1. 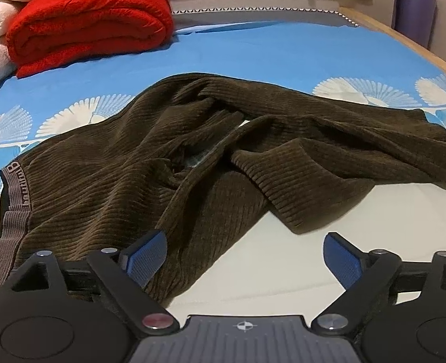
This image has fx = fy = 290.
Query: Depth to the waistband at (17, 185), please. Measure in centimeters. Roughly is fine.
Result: Around 37 centimetres.
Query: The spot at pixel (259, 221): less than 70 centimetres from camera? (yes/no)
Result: Yes.
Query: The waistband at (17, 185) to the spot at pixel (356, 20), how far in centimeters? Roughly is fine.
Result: Around 140 centimetres.
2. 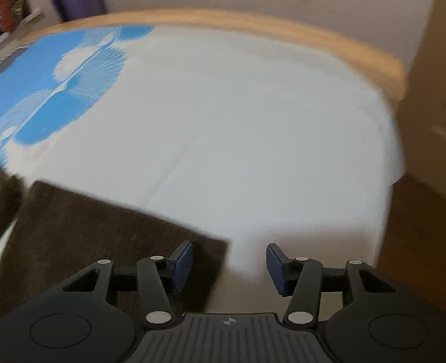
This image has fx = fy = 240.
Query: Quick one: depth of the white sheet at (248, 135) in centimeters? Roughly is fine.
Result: Around 23 centimetres.
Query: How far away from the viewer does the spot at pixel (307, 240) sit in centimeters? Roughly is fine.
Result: Around 17 centimetres.
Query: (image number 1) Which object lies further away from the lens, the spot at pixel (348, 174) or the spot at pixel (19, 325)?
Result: The spot at pixel (348, 174).
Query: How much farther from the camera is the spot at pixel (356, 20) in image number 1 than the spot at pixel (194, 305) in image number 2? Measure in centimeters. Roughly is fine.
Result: 96 centimetres.
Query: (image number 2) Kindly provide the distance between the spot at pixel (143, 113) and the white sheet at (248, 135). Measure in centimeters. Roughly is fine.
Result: Around 13 centimetres.
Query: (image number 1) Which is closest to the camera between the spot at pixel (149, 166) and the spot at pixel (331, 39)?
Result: The spot at pixel (149, 166).
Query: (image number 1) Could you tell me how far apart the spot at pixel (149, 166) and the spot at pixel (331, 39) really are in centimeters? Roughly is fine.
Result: Around 84 centimetres.
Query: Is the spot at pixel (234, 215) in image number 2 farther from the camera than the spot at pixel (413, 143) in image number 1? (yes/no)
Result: No.
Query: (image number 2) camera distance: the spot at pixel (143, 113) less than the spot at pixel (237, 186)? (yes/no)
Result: No.
